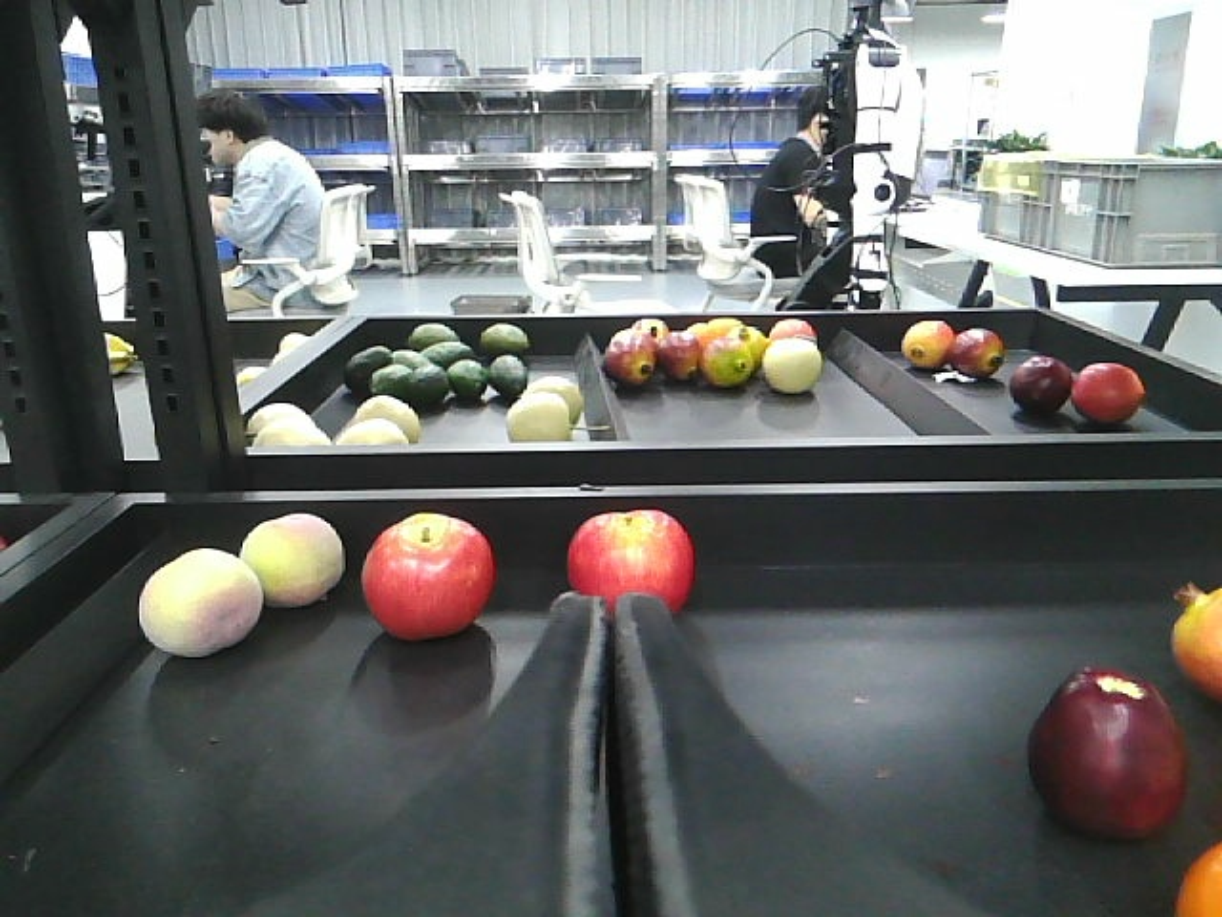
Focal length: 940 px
The width across the apple at pixel <430, 568> works out to 9.7 cm.
Between the bright red fruit at pixel <1110, 392> and the apple at pixel <430, 568>, the more distant from the lens is the bright red fruit.
